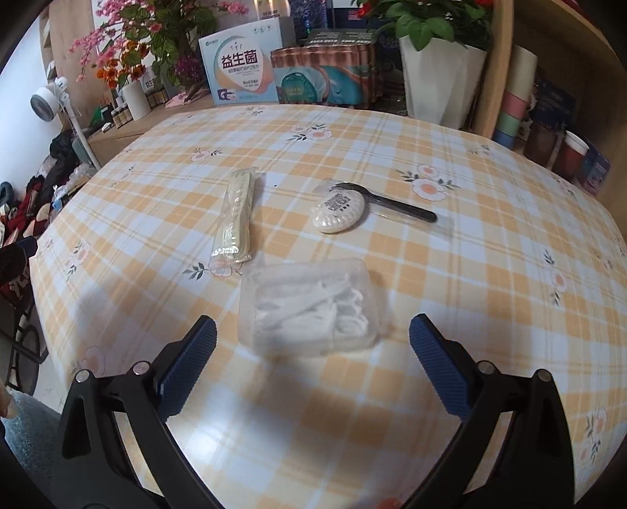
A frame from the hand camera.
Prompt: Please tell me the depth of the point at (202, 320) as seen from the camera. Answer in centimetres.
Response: 10.0

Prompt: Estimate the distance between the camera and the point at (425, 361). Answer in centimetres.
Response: 8.9

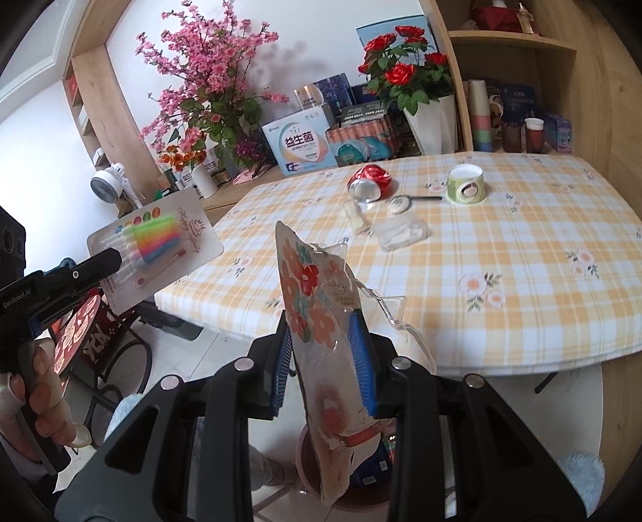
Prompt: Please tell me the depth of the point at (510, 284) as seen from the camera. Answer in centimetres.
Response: 24.8

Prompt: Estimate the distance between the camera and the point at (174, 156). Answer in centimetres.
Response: 109.7

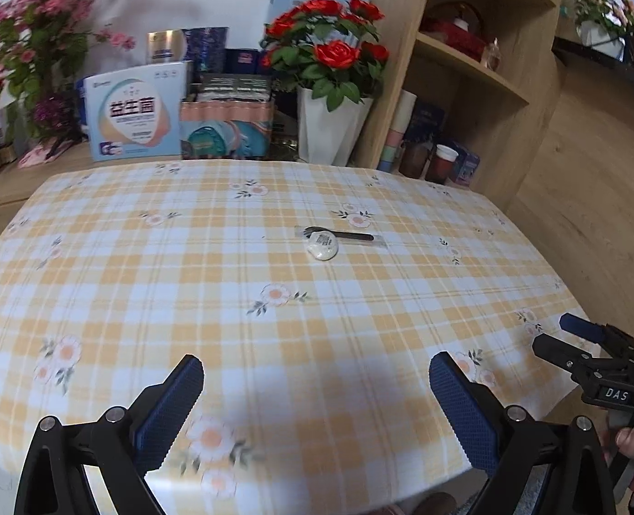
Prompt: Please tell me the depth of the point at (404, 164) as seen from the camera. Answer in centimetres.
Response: 73.3

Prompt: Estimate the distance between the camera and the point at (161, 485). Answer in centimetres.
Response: 13.3

